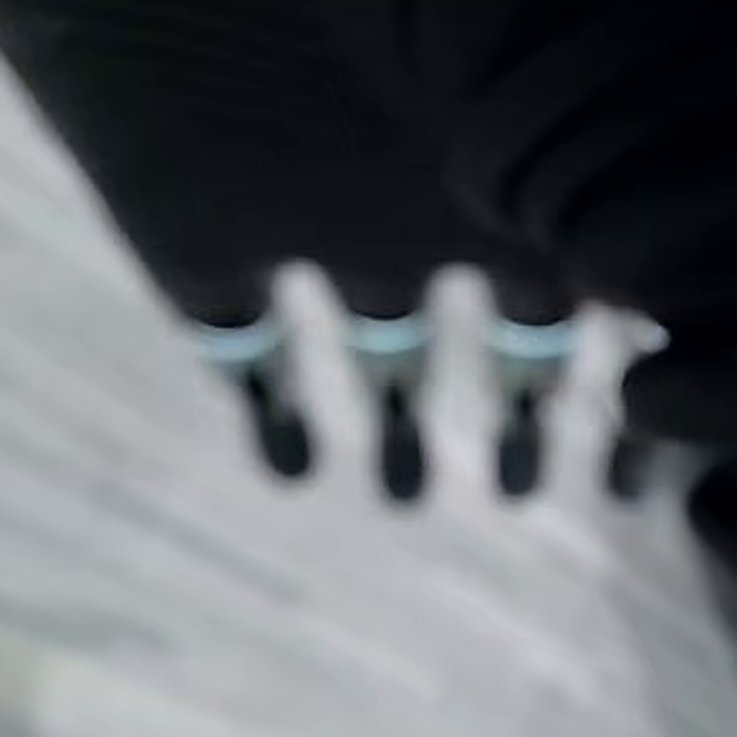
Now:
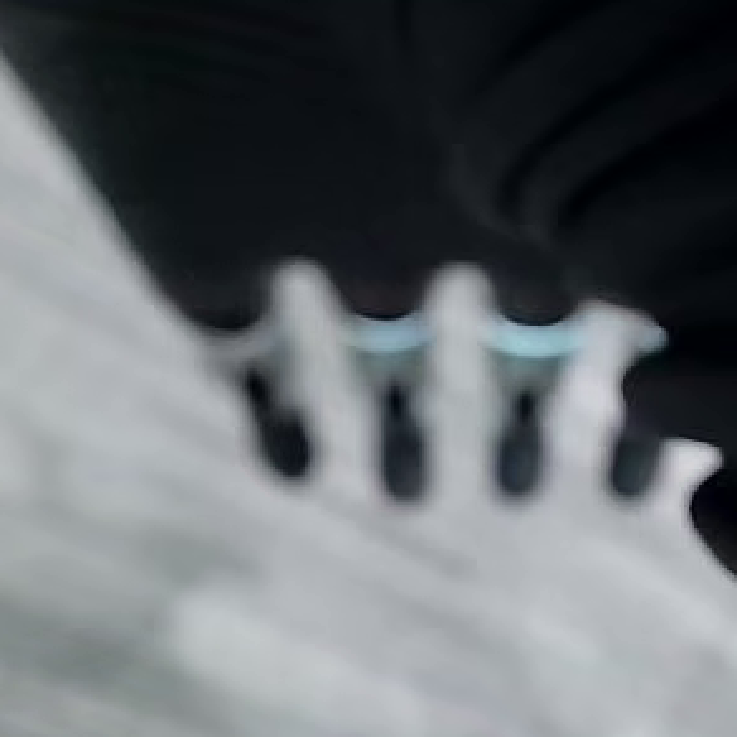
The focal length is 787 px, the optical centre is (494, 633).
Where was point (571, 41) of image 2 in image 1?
on the gripper
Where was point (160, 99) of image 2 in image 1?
on the gripper
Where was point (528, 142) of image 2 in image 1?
on the gripper
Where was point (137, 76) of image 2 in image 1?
on the gripper
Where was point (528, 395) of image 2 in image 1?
on the gripper
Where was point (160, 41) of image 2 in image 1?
on the gripper
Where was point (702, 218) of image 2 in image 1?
on the gripper
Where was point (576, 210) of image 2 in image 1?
on the gripper
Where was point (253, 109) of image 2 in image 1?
on the gripper
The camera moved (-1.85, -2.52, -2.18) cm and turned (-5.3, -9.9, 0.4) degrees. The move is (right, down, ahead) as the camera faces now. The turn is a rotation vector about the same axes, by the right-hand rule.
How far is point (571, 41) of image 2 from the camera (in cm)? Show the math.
In image 1: it moves with the camera, so can't triangulate
Depth ≈ 5.9 cm
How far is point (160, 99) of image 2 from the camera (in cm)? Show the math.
In image 1: it moves with the camera, so can't triangulate
Depth ≈ 8.3 cm
